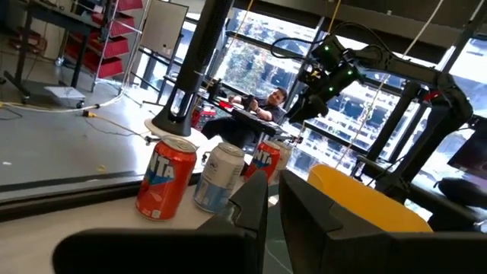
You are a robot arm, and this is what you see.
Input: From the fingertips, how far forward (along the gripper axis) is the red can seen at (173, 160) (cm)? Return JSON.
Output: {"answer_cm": 22.3}
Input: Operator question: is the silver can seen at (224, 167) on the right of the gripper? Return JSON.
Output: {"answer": false}
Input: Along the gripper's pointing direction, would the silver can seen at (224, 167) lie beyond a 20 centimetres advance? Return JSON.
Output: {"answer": true}
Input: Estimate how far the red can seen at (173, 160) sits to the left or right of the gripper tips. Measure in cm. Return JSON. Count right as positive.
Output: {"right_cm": -11.5}
